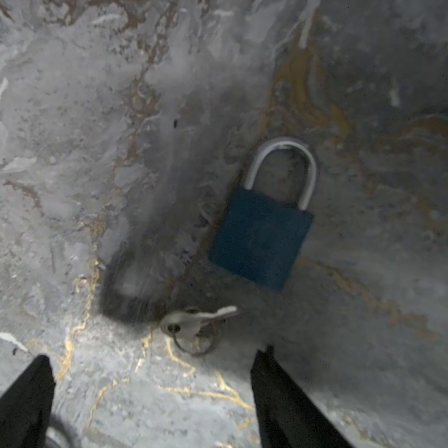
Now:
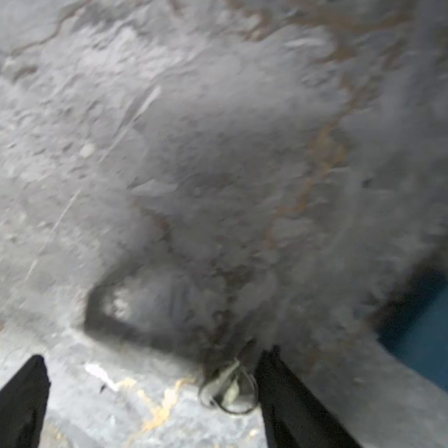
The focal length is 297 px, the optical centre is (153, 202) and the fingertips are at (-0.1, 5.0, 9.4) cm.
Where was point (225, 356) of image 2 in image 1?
[103, 298]
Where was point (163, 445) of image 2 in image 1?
[73, 391]
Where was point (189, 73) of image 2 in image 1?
[26, 61]
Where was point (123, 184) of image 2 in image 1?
out of view
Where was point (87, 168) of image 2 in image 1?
out of view
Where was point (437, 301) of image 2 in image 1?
[232, 209]
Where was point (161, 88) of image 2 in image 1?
[7, 78]
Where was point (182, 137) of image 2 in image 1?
[31, 116]
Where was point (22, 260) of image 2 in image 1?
out of view
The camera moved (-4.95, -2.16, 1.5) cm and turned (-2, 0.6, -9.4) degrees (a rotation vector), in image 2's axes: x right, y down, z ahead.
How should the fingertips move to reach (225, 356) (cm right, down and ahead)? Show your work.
Same point in image 1: (103, 298)
Lens distortion: small
Corrected for the turn = (103, 298) rotated by (2, -0.6, 9.4) degrees = (86, 277)
Parallax in x = 86 - 225 = -139 px
Pixels from centre = 86 - 153 = -67 px
Depth = (focal length · move right - pixels from centre · move ahead) / parallax = (297 · (-4.95) - (-67) · 1.5) / (-139) = (-1470.15 - (-100.5)) / (-139) = -1369.65 / (-139) = 9.9 cm
Right of the camera ≈ 2.4 cm
Down from the camera ≈ 4.8 cm
From the fingertips = (right, down, depth) - fingertips = (2.4, 4.8, 9.9) - (-0.1, 5.0, 9.4) = (2.5, -0.2, 0.5) cm
Between the fingers? maybe
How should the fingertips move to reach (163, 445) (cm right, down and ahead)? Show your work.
Same point in image 1: (73, 391)
Lens distortion: small
Corrected for the turn = (73, 391) rotated by (2, -0.6, 9.4) degrees = (43, 362)
Parallax in x = 43 - 163 = -120 px
Pixels from centre = 43 - 153 = -110 px
Depth = (focal length · move right - pixels from centre · move ahead) / parallax = (297 · (-4.95) - (-110) · 1.5) / (-120) = (-1470.15 - (-165)) / (-120) = -1305.15 / (-120) = 10.9 cm
Right of the camera ≈ 0.4 cm
Down from the camera ≈ 8.4 cm
From the fingertips = (right, down, depth) - fingertips = (0.4, 8.4, 10.9) - (-0.1, 5.0, 9.4) = (0.5, 3.4, 1.5) cm
Between the fingers? no
